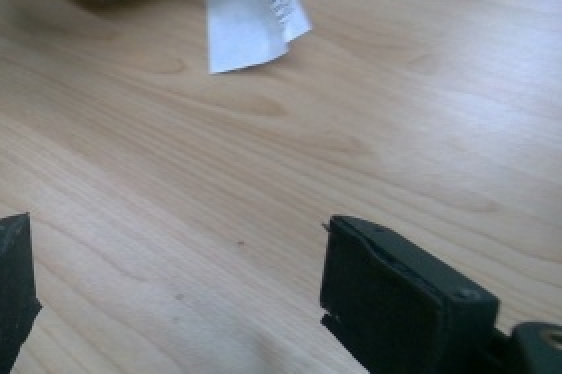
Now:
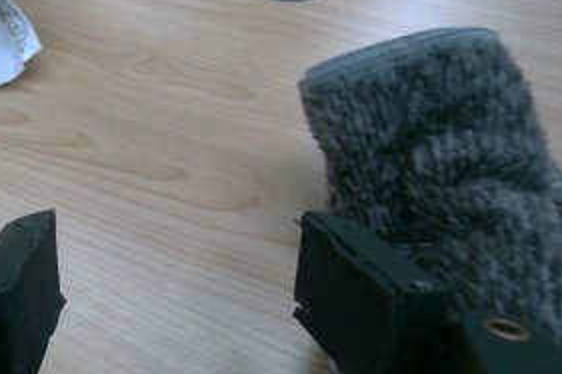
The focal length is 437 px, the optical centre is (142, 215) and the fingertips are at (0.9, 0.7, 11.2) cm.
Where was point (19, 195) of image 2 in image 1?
[288, 202]
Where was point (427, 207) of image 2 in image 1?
out of view
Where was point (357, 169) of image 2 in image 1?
out of view
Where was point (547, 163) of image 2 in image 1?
out of view
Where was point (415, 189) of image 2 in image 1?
out of view
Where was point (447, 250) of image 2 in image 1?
out of view
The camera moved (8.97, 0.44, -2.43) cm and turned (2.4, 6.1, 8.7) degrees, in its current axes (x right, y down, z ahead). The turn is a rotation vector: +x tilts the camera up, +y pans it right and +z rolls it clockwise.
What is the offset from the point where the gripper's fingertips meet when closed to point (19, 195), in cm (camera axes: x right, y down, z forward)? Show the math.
In image 1: (288, 202)
Lens distortion: small
Corrected for the turn = (288, 202) rotated by (-2.4, -6.1, -8.7) degrees = (236, 203)
Parallax in x = 236 - 19 = 217 px
Pixels from centre = 236 - 142 = 94 px
Depth = (focal length * move right - pixels from centre * move ahead) / parallax = (437 * 8.97 - 94 * (-2.43)) / 217 = (3919.89 - (-228.42)) / 217 = 4148.31 / 217 = 19.1 cm
Right of the camera = (x - centre x) * depth / focal length = (19 - 142) * 19.1 / 437 = -5.4 cm
Down from the camera = (y - centre y) * depth / focal length = (195 - 215) * 19.1 / 437 = -0.9 cm
From the fingertips = (right, down, depth) - fingertips = (-5.4, -0.9, 19.1) - (0.9, 0.7, 11.2) = (-6.3, -1.6, 7.9) cm
Would the fingertips close on that exact spot? no
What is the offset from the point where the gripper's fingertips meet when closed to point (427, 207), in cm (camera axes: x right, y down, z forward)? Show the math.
In image 1: out of view, so can't triangulate
Depth by eye ~ 13.1 cm
Right of the camera = (x - centre x) * depth / focal length = (427 - 142) * 13.1 / 437 = 8.5 cm
Down from the camera = (y - centre y) * depth / focal length = (207 - 215) * 13.1 / 437 = -0.2 cm
From the fingertips = (right, down, depth) - fingertips = (8.5, -0.2, 13.1) - (0.9, 0.7, 11.2) = (7.6, -0.9, 1.9) cm
Would the fingertips close on that exact spot? no
